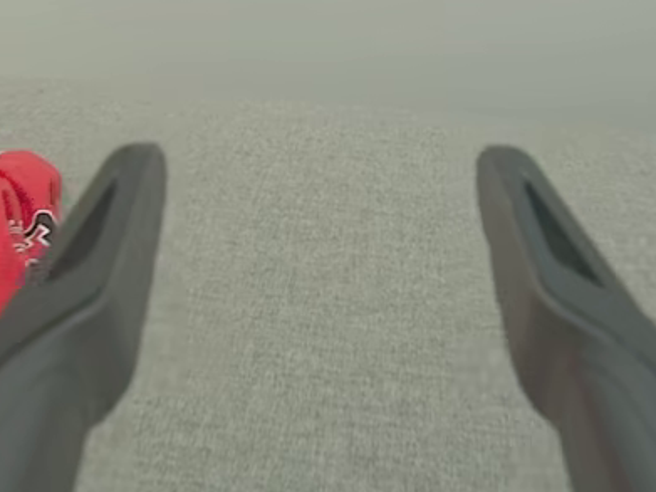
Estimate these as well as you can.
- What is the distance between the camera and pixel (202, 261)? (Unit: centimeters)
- 29.7 centimeters.
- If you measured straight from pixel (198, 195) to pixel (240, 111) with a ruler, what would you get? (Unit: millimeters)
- 84 millimeters.
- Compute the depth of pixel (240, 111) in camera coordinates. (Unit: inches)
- 15.8 inches.
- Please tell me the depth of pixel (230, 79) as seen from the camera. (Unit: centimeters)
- 74.1 centimeters.
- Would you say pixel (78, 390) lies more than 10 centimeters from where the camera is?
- No.
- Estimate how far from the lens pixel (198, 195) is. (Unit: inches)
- 13.1 inches.
